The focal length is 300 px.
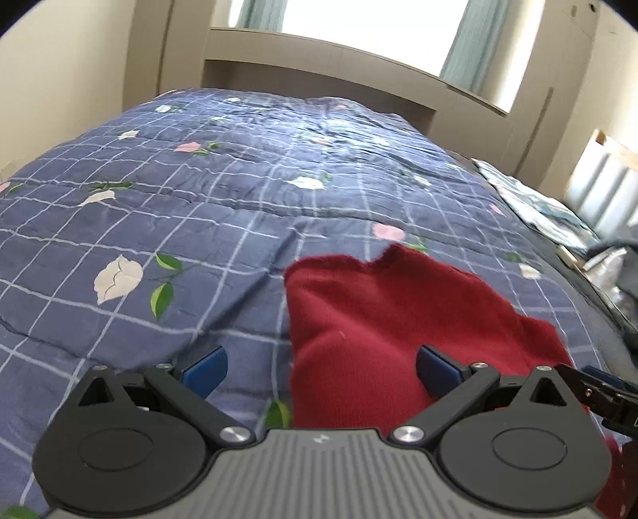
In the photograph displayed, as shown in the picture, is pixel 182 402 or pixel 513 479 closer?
pixel 513 479

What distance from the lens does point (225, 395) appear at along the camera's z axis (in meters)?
0.166

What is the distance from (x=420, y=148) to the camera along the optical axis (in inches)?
30.09

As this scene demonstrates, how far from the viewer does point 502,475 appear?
40mm

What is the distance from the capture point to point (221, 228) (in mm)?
287

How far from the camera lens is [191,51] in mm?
1185

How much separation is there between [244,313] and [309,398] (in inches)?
4.35

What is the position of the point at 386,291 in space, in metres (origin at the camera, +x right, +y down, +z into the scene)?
(0.044, 0.010, 0.202)

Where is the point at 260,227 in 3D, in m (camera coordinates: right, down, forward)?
(-0.066, -0.052, 0.306)

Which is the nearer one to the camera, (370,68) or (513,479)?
(513,479)

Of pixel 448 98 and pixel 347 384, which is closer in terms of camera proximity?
pixel 347 384

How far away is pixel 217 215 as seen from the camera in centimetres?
30.5

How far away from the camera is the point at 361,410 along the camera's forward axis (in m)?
0.118

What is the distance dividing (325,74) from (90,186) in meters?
1.496

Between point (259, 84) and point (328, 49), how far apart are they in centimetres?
53.9

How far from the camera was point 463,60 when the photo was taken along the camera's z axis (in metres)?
1.539

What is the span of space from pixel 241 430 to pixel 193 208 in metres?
0.294

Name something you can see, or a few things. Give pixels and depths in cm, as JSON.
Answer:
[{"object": "beige headboard shelf", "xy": [319, 67], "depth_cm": 133.0}, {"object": "small dark red knitted garment", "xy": [382, 319], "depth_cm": 17.6}]
